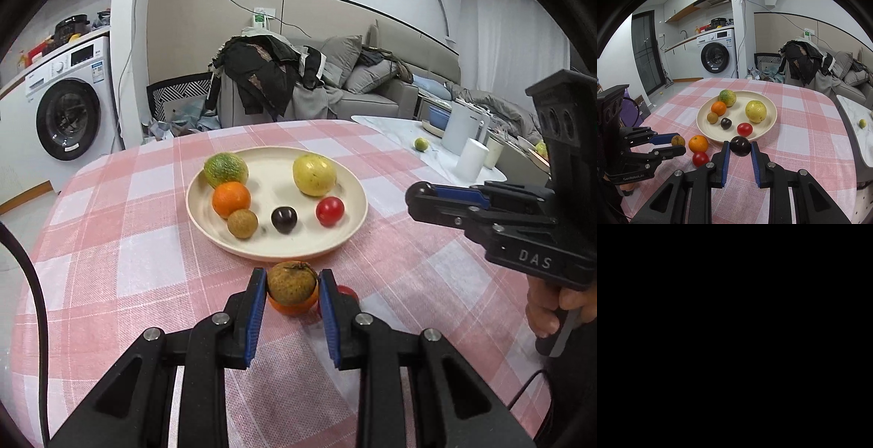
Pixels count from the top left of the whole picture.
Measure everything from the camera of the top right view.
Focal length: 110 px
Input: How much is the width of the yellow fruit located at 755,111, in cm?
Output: 4.5 cm.
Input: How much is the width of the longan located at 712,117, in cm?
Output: 2.7 cm.
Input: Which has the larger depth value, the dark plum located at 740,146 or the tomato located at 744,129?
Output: The tomato.
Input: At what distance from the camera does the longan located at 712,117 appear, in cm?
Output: 22.8 cm.
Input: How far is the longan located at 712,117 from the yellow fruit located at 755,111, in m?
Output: 0.094 m.
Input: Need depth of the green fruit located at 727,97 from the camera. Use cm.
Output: 26.1 cm.
